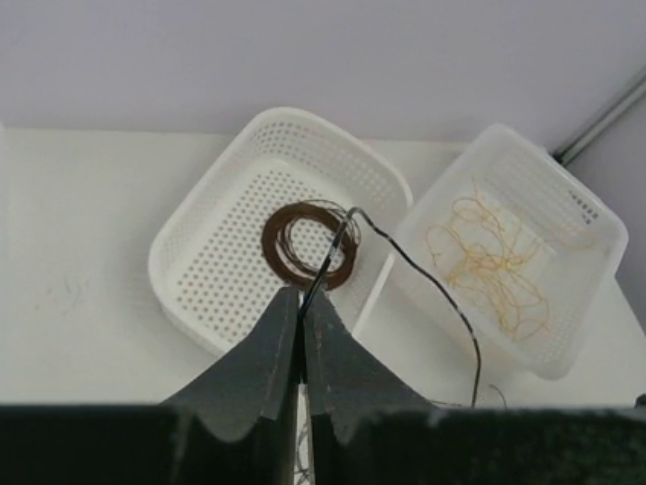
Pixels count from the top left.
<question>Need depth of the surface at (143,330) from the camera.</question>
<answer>Around 663 millimeters.</answer>
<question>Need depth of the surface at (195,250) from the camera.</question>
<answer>Around 729 millimeters.</answer>
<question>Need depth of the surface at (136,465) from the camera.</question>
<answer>Around 32 millimeters.</answer>
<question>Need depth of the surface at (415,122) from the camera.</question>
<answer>Around 952 millimeters.</answer>
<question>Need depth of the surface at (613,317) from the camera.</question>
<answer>Around 947 millimeters.</answer>
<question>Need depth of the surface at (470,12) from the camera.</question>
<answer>Around 766 millimeters.</answer>
